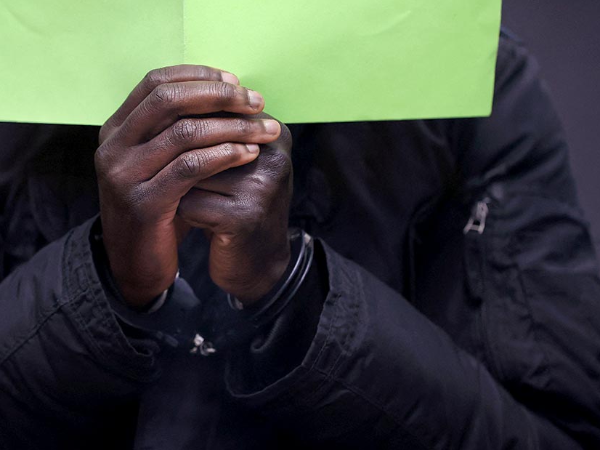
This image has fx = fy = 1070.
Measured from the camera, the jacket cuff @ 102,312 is 27.3in away.
